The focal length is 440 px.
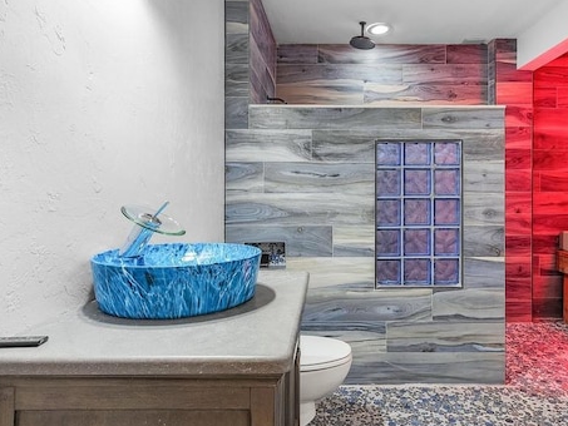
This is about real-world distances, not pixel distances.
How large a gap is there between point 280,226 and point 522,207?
2267mm

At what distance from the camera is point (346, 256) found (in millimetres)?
2621

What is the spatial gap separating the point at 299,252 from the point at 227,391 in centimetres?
185

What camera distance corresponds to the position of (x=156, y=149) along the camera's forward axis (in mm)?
1587

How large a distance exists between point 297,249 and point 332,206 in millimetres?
335

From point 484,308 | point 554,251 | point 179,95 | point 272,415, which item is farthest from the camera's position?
point 554,251

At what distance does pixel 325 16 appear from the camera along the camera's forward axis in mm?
3289

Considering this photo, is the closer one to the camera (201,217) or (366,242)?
(201,217)

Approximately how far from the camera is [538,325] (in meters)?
3.64

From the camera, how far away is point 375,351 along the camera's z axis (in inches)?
104

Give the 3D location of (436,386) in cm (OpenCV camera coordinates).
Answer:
(91, 103, 259)

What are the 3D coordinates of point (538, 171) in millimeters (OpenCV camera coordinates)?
(2233, -368, 3694)

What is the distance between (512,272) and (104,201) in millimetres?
3476

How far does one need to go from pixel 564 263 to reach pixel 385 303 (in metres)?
2.01

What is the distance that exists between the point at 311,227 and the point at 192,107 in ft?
3.36

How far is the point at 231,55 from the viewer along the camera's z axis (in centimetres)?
257

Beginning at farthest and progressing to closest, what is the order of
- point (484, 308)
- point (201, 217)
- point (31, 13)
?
point (484, 308) > point (201, 217) > point (31, 13)

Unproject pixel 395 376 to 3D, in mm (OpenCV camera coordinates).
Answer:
(676, 983, 2639)

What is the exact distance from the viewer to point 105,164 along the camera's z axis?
4.11 feet

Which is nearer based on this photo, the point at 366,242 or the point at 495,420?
the point at 495,420

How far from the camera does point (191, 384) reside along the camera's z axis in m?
0.79

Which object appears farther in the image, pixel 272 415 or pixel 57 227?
pixel 57 227

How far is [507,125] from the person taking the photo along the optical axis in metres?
3.56
